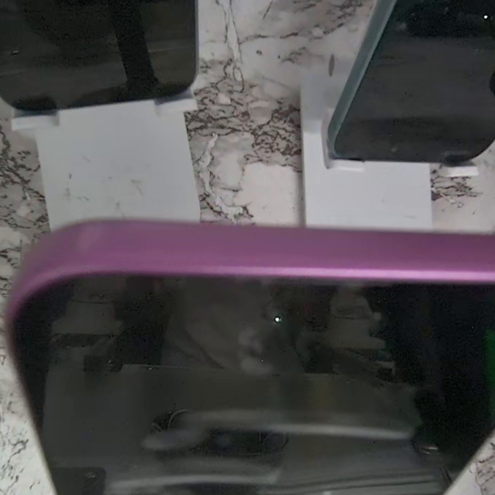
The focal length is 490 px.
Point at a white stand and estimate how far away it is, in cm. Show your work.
Position in the image: (113, 152)
Opposite edges: (40, 165), (190, 156)
Apparent size = sqrt((190 - 40)^2 + (165 - 156)^2) = 150 px
Actual size: about 6.5 cm
Distance = focal length * actual size / apparent size = 490 * 6.5 / 150 = 21.2 cm
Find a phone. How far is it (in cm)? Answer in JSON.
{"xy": [269, 381], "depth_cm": 6.3}
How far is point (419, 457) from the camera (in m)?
0.079
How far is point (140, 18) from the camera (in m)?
0.158
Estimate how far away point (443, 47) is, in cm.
15.4
